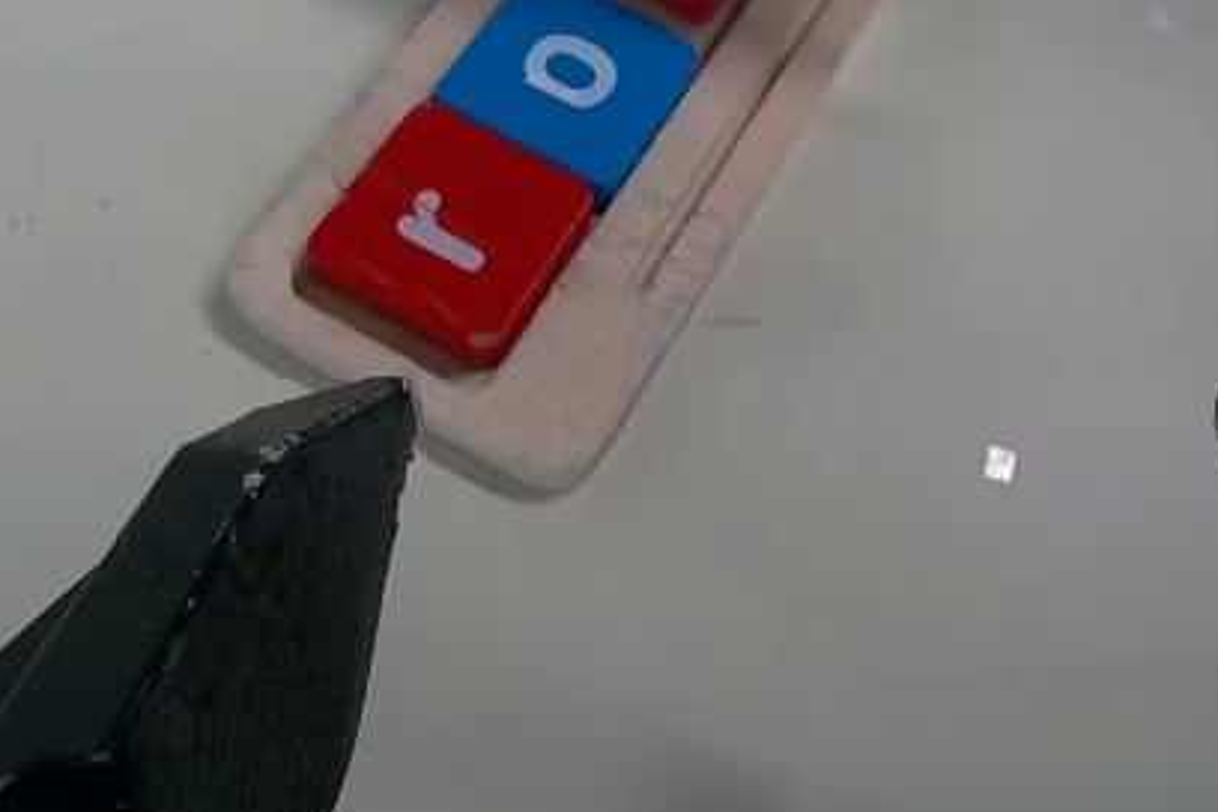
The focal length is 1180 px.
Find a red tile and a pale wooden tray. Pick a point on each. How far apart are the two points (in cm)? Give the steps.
Red tile: pixel (458, 228), depth ≈ 17.0 cm
Pale wooden tray: pixel (538, 419), depth ≈ 16.6 cm
Difference across the image ≈ 3.0 cm
Depth difference = 17.0 − 16.6 = 0.4 cm
Distance = √(difference across the image² + depth difference²) = √(3.0² + 0.4²) = 3.0 cm
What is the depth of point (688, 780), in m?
0.148
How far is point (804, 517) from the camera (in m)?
0.166
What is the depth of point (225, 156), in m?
0.172
